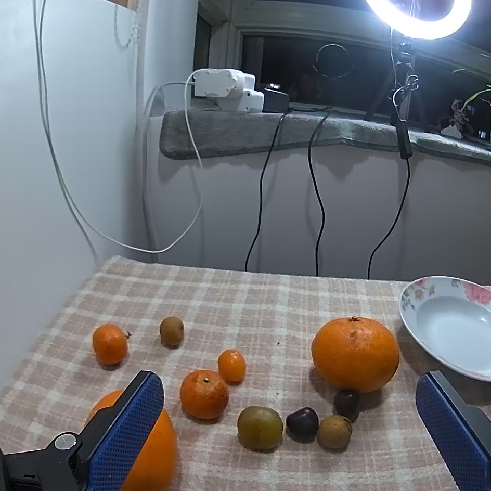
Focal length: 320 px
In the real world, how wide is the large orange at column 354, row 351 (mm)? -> That'd be about 71 mm.
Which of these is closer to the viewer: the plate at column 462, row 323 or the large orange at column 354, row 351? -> The nearer one is the large orange.
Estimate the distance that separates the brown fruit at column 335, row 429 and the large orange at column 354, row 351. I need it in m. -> They're about 0.059 m apart.
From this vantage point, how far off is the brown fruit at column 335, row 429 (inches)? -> That's 8.1 in.
